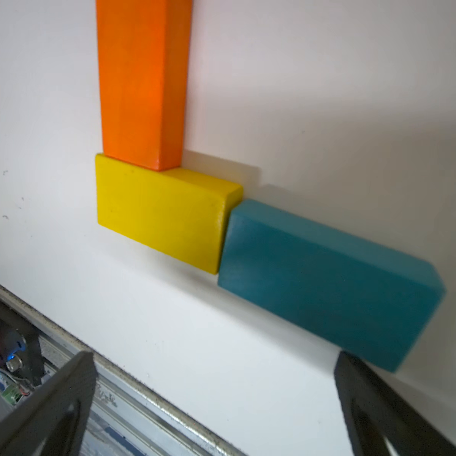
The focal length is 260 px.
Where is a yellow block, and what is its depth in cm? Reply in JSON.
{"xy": [163, 208], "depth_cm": 9.6}
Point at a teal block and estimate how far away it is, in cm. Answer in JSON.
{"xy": [328, 285], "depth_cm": 7.6}
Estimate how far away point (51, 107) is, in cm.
12.3
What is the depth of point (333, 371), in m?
0.099
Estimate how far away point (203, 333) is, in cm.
12.3
